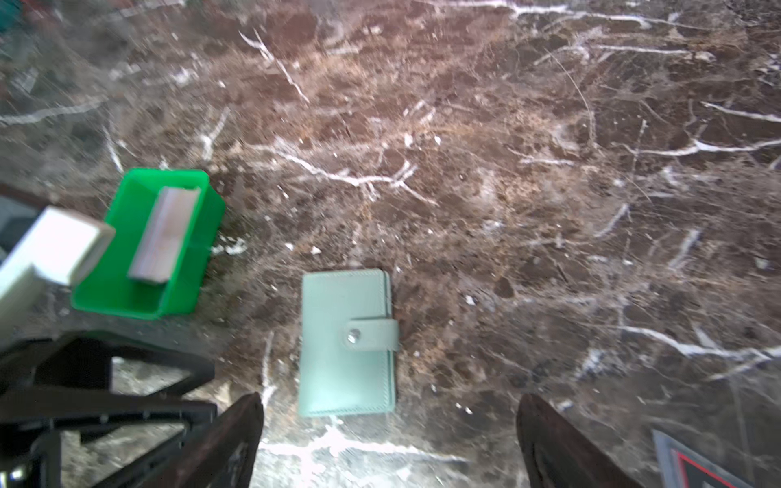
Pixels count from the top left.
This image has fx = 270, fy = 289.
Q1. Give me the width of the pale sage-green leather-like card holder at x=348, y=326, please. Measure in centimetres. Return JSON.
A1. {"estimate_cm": 8.0}

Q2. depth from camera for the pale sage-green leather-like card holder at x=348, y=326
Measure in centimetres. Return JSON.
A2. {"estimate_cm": 22.8}

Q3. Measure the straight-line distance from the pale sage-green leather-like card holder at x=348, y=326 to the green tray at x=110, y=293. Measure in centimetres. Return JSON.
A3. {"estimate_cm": 23.4}

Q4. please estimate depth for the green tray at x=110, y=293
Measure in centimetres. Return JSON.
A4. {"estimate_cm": 25.9}

